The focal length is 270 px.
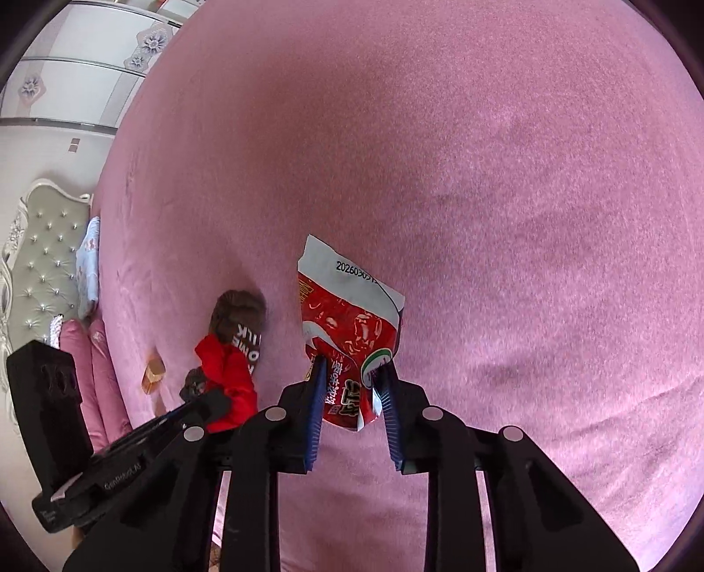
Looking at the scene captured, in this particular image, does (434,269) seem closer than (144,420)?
Yes

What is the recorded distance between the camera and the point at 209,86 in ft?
0.952

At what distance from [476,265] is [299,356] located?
0.480 feet

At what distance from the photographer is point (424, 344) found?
0.144 metres

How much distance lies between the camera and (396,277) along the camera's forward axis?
150 mm

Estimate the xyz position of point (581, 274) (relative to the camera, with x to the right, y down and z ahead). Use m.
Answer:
(0.111, -0.011, 0.096)

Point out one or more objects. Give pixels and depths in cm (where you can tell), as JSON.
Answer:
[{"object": "pink bed cover", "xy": [528, 175], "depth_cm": 10.6}, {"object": "tufted headboard", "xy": [39, 263]}, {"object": "small yellow packet", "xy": [152, 374], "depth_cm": 35.6}]

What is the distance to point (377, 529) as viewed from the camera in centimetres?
18.2

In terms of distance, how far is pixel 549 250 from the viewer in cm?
10.4

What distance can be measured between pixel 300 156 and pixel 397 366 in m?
0.165

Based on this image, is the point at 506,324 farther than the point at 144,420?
No

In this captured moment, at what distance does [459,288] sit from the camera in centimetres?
13.1

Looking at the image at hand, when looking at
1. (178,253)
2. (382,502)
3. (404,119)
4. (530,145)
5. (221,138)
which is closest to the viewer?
(530,145)

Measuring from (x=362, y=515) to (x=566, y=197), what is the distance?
28.1 centimetres

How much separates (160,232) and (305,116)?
0.316m

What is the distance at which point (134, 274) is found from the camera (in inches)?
17.42

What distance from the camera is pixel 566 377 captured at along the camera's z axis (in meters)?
0.101

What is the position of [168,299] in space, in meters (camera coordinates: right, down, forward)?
(-0.267, 0.003, 0.334)
